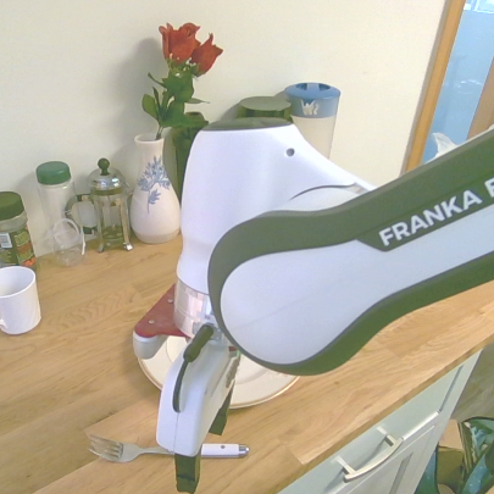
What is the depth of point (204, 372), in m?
0.37
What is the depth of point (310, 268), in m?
0.24
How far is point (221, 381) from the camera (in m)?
0.42
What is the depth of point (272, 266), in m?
0.25
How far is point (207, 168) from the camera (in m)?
0.34
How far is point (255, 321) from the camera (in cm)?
26.4
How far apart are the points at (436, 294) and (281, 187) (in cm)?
14.6
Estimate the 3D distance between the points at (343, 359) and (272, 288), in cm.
5.7
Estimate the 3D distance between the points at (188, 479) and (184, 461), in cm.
2.9
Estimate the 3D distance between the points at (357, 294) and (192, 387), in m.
0.17
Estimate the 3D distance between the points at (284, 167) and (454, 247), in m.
0.15
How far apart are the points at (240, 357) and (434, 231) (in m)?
0.30
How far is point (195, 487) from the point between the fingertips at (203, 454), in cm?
5.0
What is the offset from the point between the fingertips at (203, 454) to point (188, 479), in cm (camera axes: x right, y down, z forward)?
-1.5, 0.9, -4.9
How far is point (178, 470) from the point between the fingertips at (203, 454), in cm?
5.8
